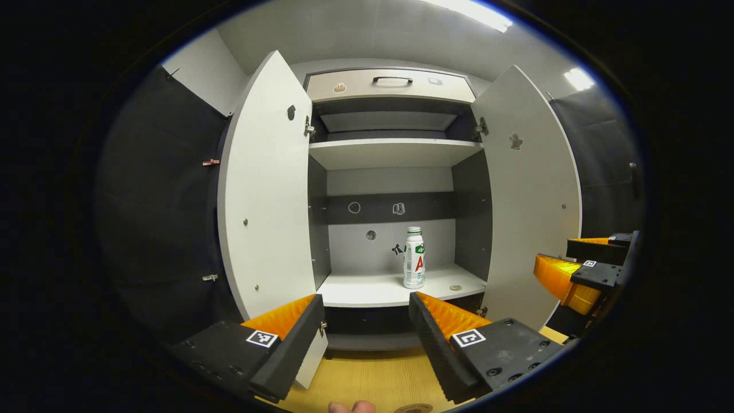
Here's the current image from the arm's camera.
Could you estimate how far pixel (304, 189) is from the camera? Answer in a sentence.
The distance from the camera to pixel (304, 189) is 403 mm.

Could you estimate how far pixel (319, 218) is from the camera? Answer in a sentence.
The distance from the camera to pixel (319, 218) is 584 mm.

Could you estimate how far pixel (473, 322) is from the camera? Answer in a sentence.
The distance from the camera to pixel (473, 322) is 80 mm.

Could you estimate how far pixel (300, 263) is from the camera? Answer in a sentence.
The distance from the camera to pixel (300, 263) is 351 mm.

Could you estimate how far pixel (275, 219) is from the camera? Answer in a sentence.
The distance from the camera to pixel (275, 219) is 271 mm.

